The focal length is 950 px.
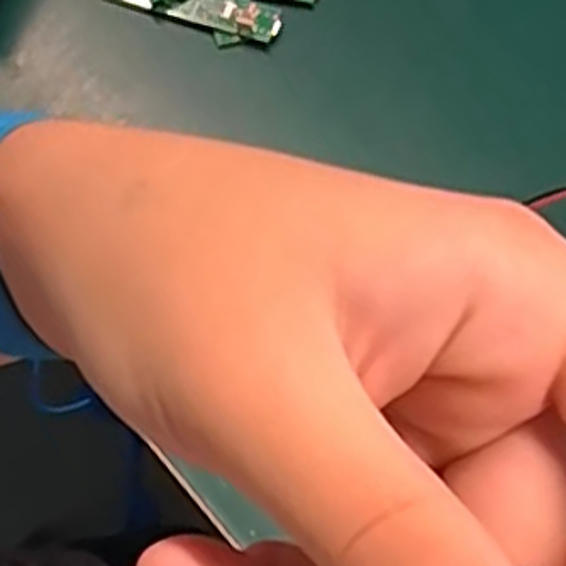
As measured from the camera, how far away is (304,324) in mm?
127

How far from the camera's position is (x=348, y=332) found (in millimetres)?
131

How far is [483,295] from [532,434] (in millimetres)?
25

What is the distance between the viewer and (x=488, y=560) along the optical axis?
118 mm

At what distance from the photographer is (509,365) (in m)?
0.13

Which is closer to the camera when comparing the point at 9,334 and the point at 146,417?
the point at 146,417

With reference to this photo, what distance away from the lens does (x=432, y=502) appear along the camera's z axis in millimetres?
117

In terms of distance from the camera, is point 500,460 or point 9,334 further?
point 9,334

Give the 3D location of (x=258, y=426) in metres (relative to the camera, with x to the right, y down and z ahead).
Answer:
(-0.003, 0.019, 0.122)

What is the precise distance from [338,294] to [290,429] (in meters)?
0.02

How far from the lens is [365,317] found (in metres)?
0.13

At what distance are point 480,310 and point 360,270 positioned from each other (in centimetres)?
1.6

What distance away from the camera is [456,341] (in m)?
0.13

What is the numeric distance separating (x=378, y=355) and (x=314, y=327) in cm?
1.1

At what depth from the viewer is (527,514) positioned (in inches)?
5.36

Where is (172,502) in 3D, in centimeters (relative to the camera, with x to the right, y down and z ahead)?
(-6.5, 12.9, 54.8)

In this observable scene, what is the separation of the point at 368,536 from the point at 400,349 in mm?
27

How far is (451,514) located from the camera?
0.12 meters

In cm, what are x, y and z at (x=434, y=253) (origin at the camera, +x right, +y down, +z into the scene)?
(2.0, -0.4, 12.9)

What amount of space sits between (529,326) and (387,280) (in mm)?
19
